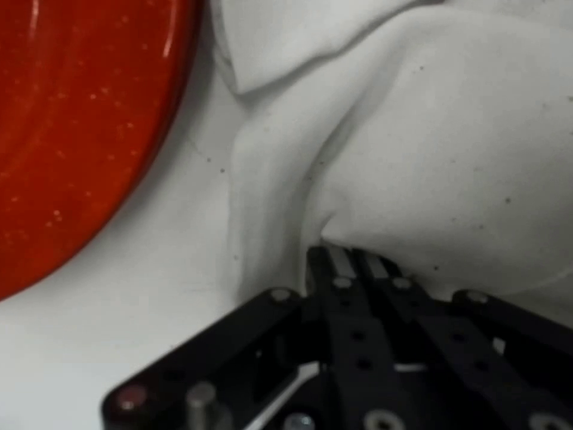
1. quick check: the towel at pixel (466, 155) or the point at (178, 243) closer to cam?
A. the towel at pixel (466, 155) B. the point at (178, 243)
A. the towel at pixel (466, 155)
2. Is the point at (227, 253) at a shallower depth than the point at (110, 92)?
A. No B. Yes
A. No
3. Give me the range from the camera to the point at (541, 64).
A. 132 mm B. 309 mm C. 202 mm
A. 132 mm
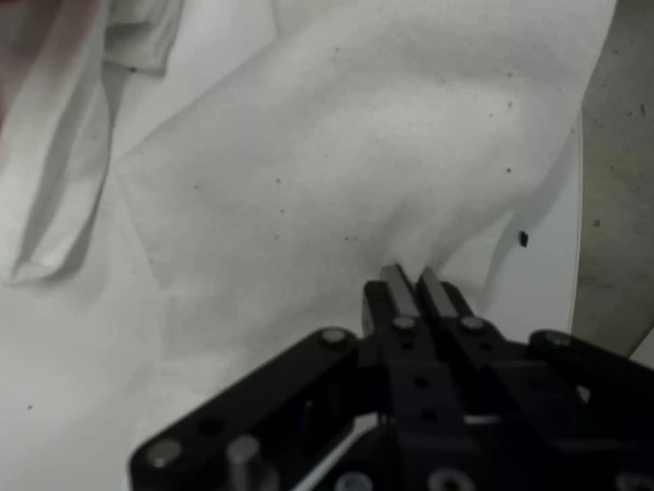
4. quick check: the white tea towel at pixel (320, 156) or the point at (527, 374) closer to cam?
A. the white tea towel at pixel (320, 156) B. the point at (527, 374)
B. the point at (527, 374)
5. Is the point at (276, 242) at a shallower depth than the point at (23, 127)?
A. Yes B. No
B. No
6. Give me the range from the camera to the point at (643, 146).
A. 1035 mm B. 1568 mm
A. 1035 mm
